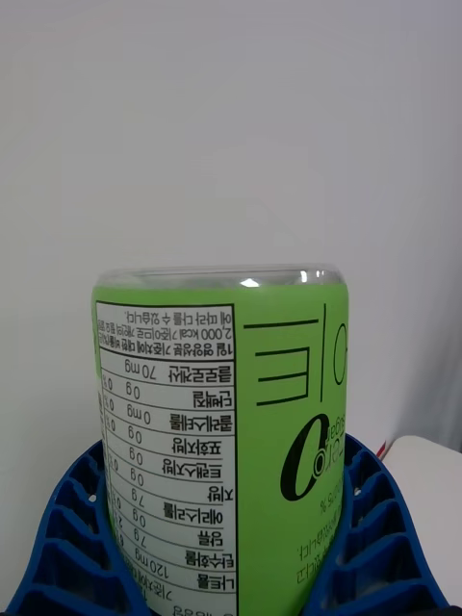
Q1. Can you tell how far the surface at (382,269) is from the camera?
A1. 439 mm

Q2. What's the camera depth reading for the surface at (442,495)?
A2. 569 mm

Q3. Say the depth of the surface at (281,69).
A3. 244 mm

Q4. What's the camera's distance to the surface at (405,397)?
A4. 609 mm

